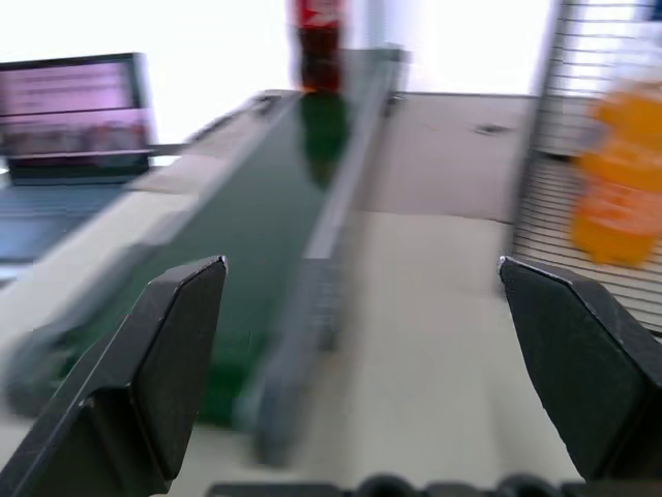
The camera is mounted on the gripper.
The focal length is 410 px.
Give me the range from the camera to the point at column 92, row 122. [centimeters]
I'd estimate 72.7 centimeters.

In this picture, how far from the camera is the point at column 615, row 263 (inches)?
That's 11.4 inches.

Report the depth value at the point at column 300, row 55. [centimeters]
Estimated at 48.4 centimeters.

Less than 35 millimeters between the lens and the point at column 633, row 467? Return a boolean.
False

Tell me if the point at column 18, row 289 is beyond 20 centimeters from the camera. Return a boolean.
True

